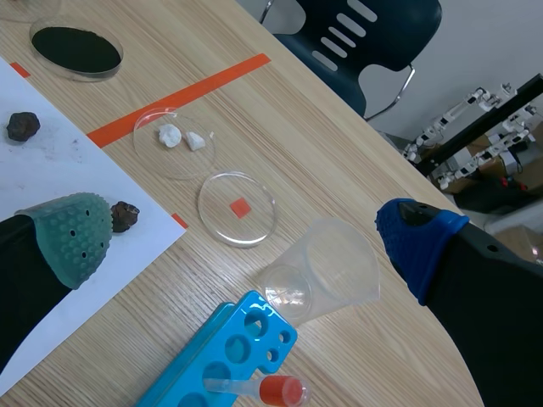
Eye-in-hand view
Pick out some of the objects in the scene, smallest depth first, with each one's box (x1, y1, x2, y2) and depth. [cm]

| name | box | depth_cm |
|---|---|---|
| test tube with red cap | [203, 376, 311, 407] | 14.1 |
| blue tube rack | [136, 291, 297, 407] | 22.8 |
| dark brown rock | [7, 112, 40, 142] | 27.8 |
| dark brown rock | [111, 201, 140, 232] | 28.2 |
| white paper sheet | [0, 59, 185, 396] | 29.7 |
| clear plastic beaker | [259, 218, 379, 326] | 30.5 |
| white stone | [159, 124, 182, 148] | 35.2 |
| clear petri dish | [133, 108, 216, 180] | 35.6 |
| petri dish with black powder | [30, 15, 123, 81] | 36.0 |
| clear petri dish | [198, 171, 278, 248] | 36.3 |
| white stone | [186, 131, 205, 151] | 36.7 |
| dark blue plastic chair | [276, 0, 442, 120] | 112.7 |

